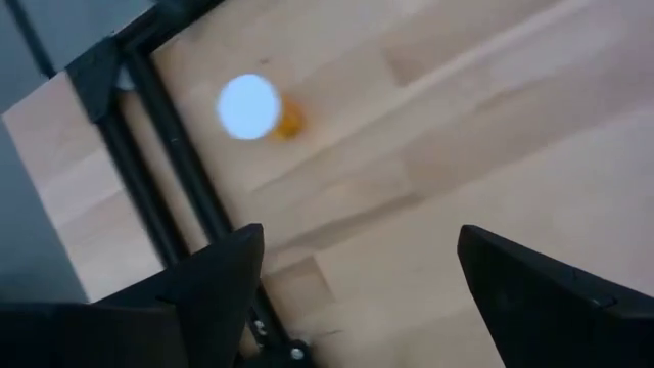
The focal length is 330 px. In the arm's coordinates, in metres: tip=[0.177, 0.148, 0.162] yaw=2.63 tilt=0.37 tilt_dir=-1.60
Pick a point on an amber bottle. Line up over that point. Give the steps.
Amber bottle: pixel (255, 107)
Where the gripper would land: (379, 205)
Gap right in the image ~ -0.083 m
Gap up in the image ~ 0.072 m
Image right, in the arm's axes = (cos(yaw), sin(yaw)) = (cos(2.63), sin(2.63)) = (-0.872, 0.490)
Image up, in the arm's axes = (-sin(yaw), cos(yaw)) = (-0.490, -0.872)
Move = gap right * image right + gap up * image up = -0.083 * (-0.872, 0.490) + 0.072 * (-0.490, -0.872) = (0.037, -0.103) m
Target = tip + move = (0.177, 0.148) + (0.037, -0.103) = (0.214, 0.045) m
Distance to move = sqrt(0.037**2 + (-0.103)**2) = 0.109 m
Already lined up (within 0.02 m)? 0.109 >= 0.02, so no
